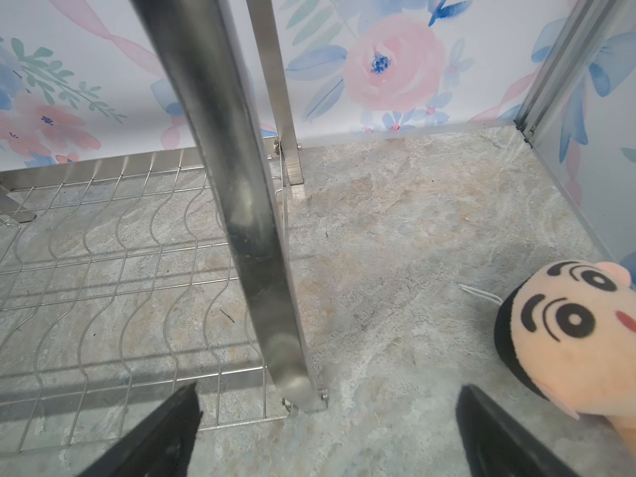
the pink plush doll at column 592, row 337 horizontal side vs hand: right
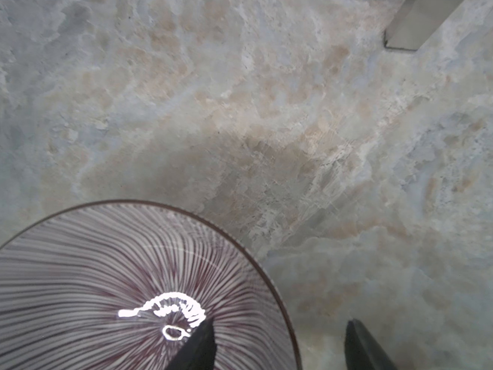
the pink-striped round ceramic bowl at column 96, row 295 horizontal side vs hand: left
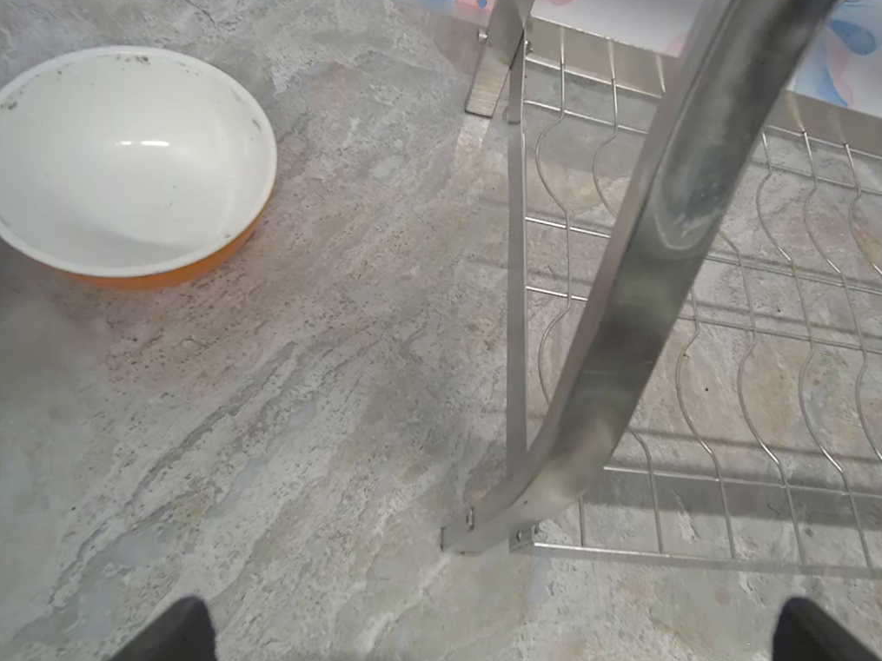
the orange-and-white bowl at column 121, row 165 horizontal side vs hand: left
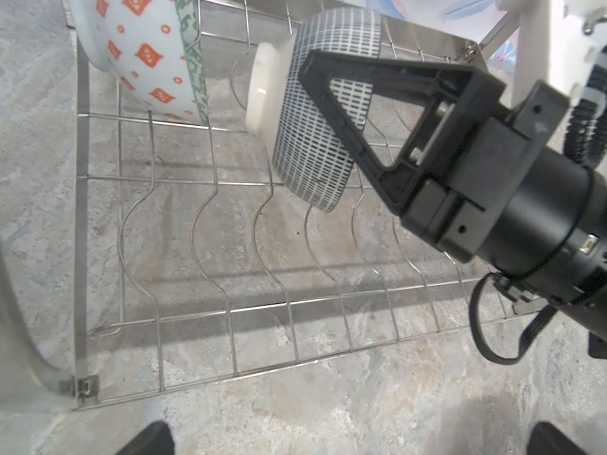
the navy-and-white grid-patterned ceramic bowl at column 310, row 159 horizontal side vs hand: left
